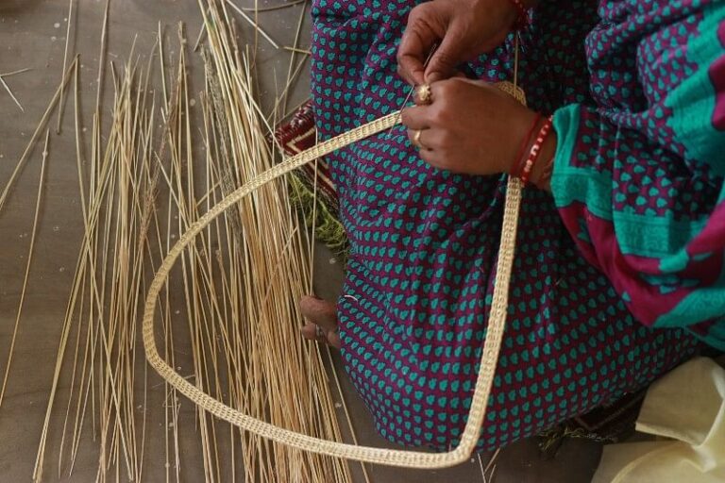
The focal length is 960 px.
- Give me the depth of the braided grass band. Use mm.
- 915 millimetres.
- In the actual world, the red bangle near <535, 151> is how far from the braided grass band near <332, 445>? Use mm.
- 338 millimetres.
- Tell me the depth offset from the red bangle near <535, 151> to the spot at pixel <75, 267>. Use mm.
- 275 millimetres.
